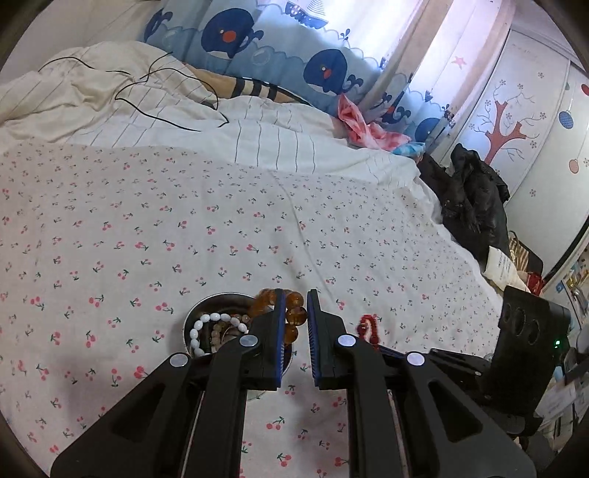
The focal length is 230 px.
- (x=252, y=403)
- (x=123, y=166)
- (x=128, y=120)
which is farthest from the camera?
(x=128, y=120)

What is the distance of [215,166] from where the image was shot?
1.380ft

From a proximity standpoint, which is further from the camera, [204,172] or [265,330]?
[204,172]

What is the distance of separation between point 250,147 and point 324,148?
0.242 metres

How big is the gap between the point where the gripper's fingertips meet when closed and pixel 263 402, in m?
0.132

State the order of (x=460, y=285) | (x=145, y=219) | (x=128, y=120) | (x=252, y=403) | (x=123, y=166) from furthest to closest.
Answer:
(x=460, y=285) > (x=128, y=120) > (x=123, y=166) > (x=145, y=219) > (x=252, y=403)

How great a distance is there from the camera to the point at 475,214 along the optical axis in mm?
680

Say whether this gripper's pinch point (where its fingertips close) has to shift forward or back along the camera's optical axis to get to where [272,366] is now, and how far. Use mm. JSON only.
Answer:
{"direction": "back", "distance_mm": 59}

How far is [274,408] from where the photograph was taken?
0.174m

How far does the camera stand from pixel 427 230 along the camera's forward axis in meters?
0.659

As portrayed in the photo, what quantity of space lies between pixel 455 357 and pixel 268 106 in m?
0.883

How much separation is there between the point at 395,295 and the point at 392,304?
0.092 ft

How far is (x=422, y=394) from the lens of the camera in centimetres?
4.8

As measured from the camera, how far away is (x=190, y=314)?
0.578 ft

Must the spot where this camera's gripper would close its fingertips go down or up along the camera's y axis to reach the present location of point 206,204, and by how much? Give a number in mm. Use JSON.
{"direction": "up", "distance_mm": 91}

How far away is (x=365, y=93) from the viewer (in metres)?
0.908

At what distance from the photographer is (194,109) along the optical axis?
539 millimetres

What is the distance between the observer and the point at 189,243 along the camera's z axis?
0.275 metres

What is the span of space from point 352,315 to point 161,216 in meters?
0.299

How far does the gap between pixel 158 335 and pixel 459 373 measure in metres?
0.280

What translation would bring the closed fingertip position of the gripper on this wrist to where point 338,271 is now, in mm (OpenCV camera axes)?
(73, 16, 226)

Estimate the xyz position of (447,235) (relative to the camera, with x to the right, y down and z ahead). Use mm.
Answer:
(586, -16, 718)

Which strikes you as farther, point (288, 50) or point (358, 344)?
point (288, 50)

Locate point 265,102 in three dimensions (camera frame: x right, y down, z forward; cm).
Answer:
(-10.6, -52.6, 75.1)

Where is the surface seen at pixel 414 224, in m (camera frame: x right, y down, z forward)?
(0.385, -0.047, 0.644)

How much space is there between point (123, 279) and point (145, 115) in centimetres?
48.4

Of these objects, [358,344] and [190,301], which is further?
[190,301]
